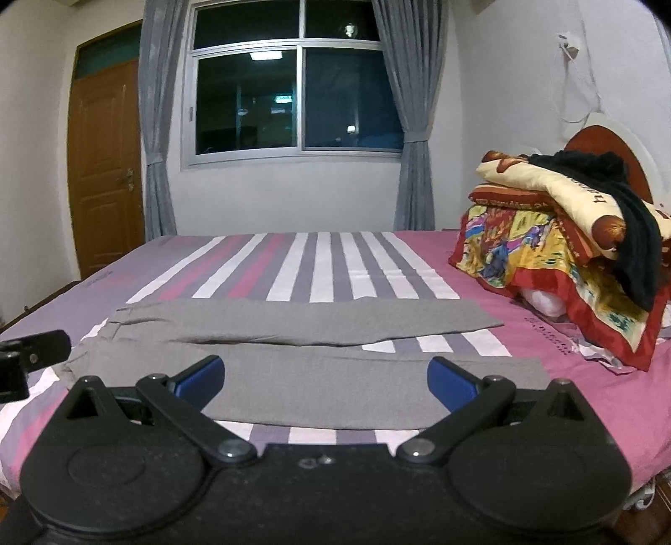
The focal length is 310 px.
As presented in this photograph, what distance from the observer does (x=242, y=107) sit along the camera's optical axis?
6.693 ft

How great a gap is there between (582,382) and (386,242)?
102.0 centimetres

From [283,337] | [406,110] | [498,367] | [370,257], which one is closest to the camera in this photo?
[498,367]

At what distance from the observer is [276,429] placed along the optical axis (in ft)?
1.21

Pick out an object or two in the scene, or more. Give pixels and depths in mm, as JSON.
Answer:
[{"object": "striped bed", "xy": [318, 260], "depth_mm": 1082}]

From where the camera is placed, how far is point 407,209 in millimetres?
2213

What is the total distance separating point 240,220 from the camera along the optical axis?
7.401 feet

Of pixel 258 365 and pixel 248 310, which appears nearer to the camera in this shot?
pixel 258 365

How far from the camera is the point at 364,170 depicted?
2210 mm

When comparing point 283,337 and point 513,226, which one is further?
point 513,226

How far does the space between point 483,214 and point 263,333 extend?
83.1 cm

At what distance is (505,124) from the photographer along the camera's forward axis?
1507 mm

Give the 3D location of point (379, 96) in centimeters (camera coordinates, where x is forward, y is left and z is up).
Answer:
(206.0, -37.1, 144.8)

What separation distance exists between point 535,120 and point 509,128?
0.28 m

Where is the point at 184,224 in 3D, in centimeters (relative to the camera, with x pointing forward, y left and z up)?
(223.0, 113.3, 48.1)

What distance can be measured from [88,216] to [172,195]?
88.7 centimetres

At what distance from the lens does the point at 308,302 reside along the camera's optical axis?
0.75m

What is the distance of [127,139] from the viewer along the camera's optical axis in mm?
1923
